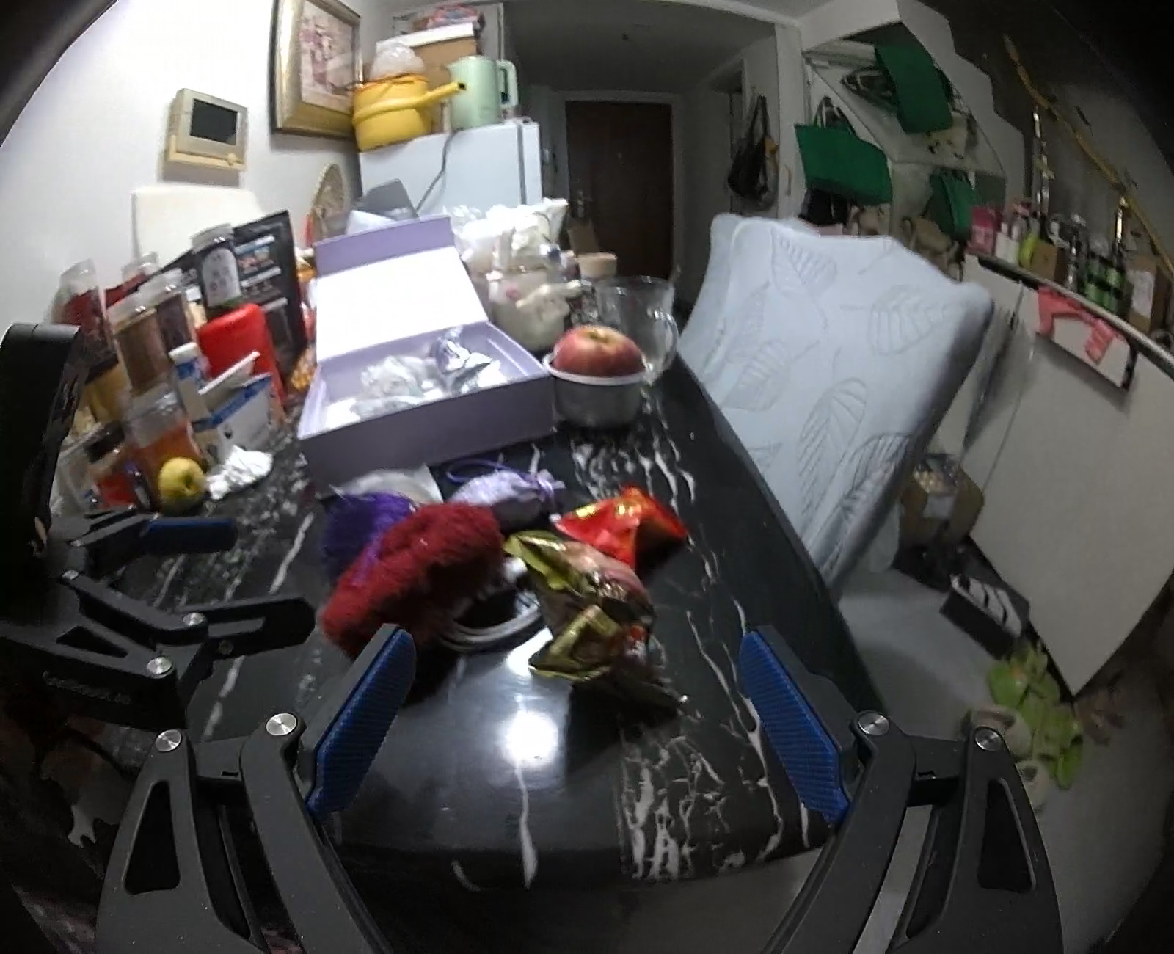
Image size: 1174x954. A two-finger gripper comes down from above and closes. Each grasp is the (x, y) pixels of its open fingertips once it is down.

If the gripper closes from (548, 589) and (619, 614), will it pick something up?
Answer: No

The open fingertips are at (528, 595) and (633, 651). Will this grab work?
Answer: No

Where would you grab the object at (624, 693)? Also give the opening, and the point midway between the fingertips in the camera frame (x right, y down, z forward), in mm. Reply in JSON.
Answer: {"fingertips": [[514, 651], [683, 606]], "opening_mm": 81, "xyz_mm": [11, 58, 198]}

